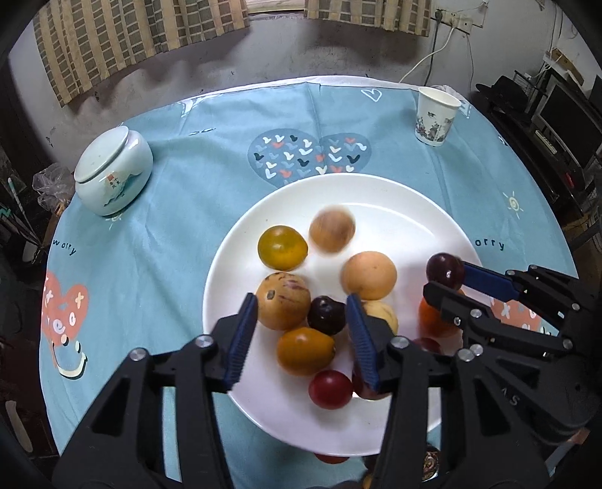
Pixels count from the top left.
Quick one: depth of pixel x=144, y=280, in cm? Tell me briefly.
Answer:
Pixel x=144, y=280 sits 20.7 cm from the camera.
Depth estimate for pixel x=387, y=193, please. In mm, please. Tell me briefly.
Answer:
In camera coordinates, pixel x=387, y=193 has a depth of 224 mm.
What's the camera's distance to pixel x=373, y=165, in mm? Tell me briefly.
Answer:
The estimated depth of pixel x=373, y=165 from the camera is 280 mm.
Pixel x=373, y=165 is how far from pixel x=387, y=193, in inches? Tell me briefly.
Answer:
The distance from pixel x=387, y=193 to pixel x=373, y=165 is 2.9 in.
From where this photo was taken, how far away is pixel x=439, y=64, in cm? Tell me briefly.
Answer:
The estimated depth of pixel x=439, y=64 from the camera is 66.7 cm.
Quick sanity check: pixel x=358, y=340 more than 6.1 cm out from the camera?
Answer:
Yes
